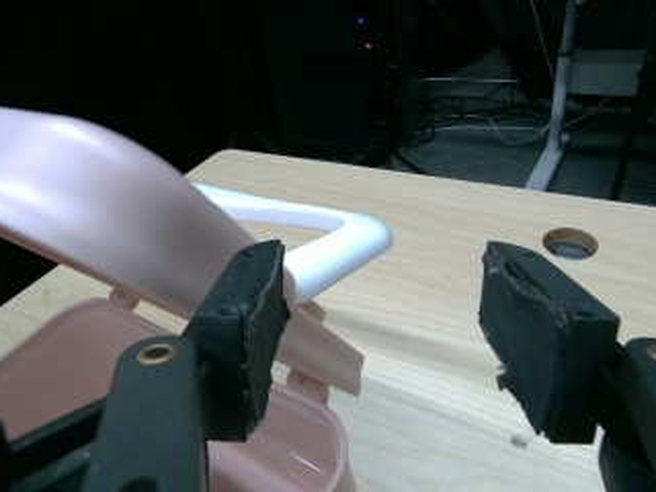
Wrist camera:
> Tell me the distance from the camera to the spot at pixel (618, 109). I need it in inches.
68.8 inches.
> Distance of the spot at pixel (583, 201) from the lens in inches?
18.5 inches.
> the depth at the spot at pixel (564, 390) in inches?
2.8 inches.
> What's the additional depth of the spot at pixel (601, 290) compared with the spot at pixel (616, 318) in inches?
12.2 inches.
